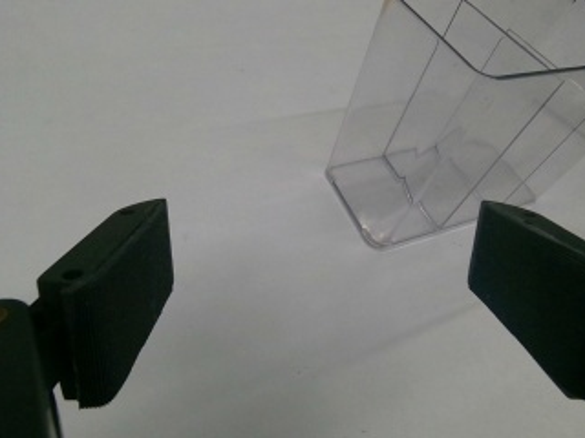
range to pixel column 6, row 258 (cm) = 16.7
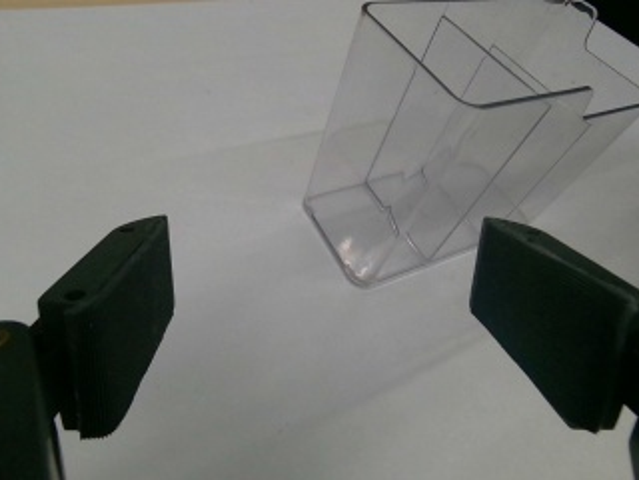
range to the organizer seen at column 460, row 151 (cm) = 14.1
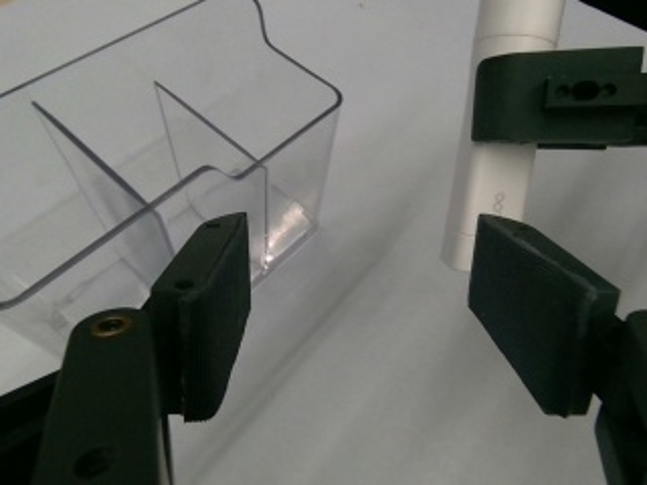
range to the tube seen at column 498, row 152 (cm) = 12.8
